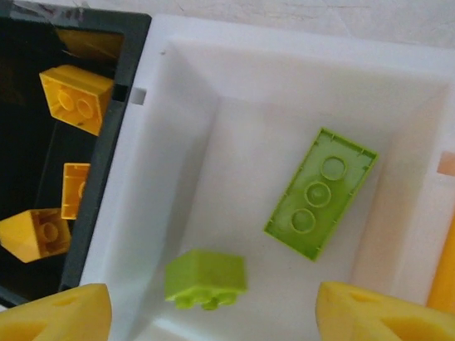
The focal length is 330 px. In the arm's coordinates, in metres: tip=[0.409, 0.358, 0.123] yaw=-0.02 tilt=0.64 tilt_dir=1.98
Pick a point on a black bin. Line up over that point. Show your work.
Black bin: pixel (99, 201)
Where the gripper would land: (264, 256)
Gap right in the image ≈ -0.058 m
Gap up in the image ≈ 0.031 m
Image right, in the arm's axes = (cos(yaw), sin(yaw)) = (cos(-0.02), sin(-0.02)) = (1.000, -0.020)
Image up, in the arm's axes = (-sin(yaw), cos(yaw)) = (0.020, 1.000)
Move = gap right × image right + gap up × image up = -0.058 × (1.000, -0.020) + 0.031 × (0.020, 1.000) = (-0.057, 0.032) m
New position = tip + move = (0.409, 0.358) + (-0.057, 0.032) = (0.352, 0.390) m
Length of the move = √((-0.057)² + 0.032²) = 0.065 m
Lined up before moving (within 0.02 m)? 0.065 ≥ 0.02, so no
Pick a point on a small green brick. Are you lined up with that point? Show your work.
Small green brick: pixel (204, 277)
Where the gripper would land: (264, 256)
Gap right in the image ≈ -0.026 m
Gap up in the image ≈ -0.008 m
Image right, in the arm's axes = (cos(yaw), sin(yaw)) = (cos(-0.02), sin(-0.02)) = (1.000, -0.020)
Image up, in the arm's axes = (-sin(yaw), cos(yaw)) = (0.020, 1.000)
Move = gap right × image right + gap up × image up = -0.026 × (1.000, -0.020) + (-0.008) × (0.020, 1.000) = (-0.026, -0.007) m
New position = tip + move = (0.409, 0.358) + (-0.026, -0.007) = (0.383, 0.351) m
Length of the move = √((-0.026)² + (-0.007)²) = 0.027 m
Lined up (within 0.02 m)? 0.027 ≥ 0.02, so no
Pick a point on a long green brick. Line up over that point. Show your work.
Long green brick: pixel (320, 192)
Where the gripper would land: (264, 256)
Gap right in the image ≈ 0.032 m
Gap up in the image ≈ 0.036 m
Image right, in the arm's axes = (cos(yaw), sin(yaw)) = (cos(-0.02), sin(-0.02)) = (1.000, -0.020)
Image up, in the arm's axes = (-sin(yaw), cos(yaw)) = (0.020, 1.000)
Move = gap right × image right + gap up × image up = 0.032 × (1.000, -0.020) + 0.036 × (0.020, 1.000) = (0.033, 0.035) m
New position = tip + move = (0.409, 0.358) + (0.033, 0.035) = (0.442, 0.393) m
Length of the move = √(0.033² + 0.035²) = 0.048 m
Lined up before moving (within 0.02 m)? 0.048 ≥ 0.02, so no
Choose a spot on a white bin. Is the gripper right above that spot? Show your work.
White bin: pixel (169, 85)
Where the gripper would land: (264, 256)
Gap right in the image ≈ -0.029 m
Gap up in the image ≈ 0.081 m
Image right, in the arm's axes = (cos(yaw), sin(yaw)) = (cos(-0.02), sin(-0.02)) = (1.000, -0.020)
Image up, in the arm's axes = (-sin(yaw), cos(yaw)) = (0.020, 1.000)
Move = gap right × image right + gap up × image up = -0.029 × (1.000, -0.020) + 0.081 × (0.020, 1.000) = (-0.027, 0.082) m
New position = tip + move = (0.409, 0.358) + (-0.027, 0.082) = (0.382, 0.440) m
Length of the move = √((-0.027)² + 0.082²) = 0.086 m
Lined up (within 0.02 m)? 0.086 ≥ 0.02, so no
